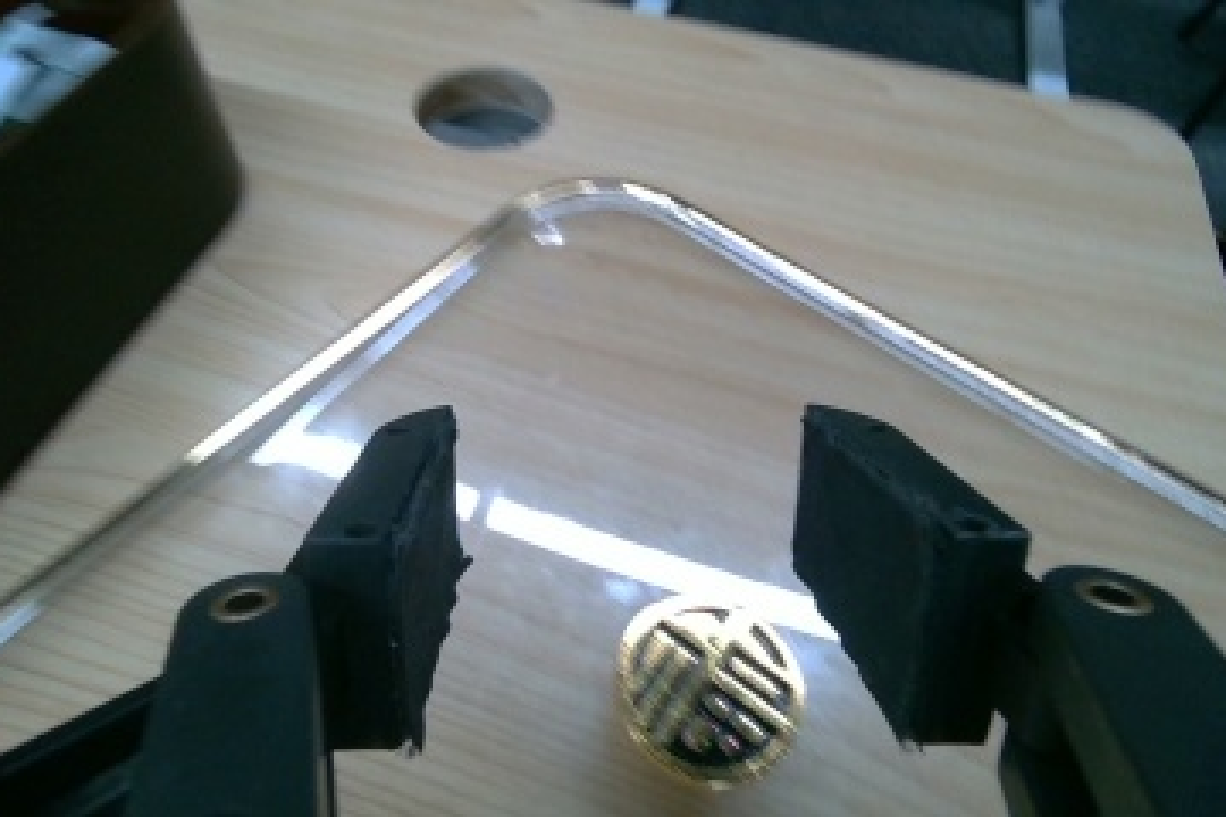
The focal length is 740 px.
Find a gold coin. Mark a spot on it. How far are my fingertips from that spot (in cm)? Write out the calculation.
Where the fingertips would meet: at (622, 451), depth ≈ 11.2 cm
Gold coin: at (713, 692), depth ≈ 13.5 cm
Forward = object depth − fingertip depth = 13.5 − 11.2 = 2.3 cm
Right of the fingertips ≈ 1.9 cm
Down from the fingertips ≈ 4.6 cm
Distance = √(forward² + right² + down²) = √(2.3² + 1.9² + 4.6²) = 5.5 cm
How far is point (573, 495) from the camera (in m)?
0.18
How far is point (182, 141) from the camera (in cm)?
20.1
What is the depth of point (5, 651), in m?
0.16
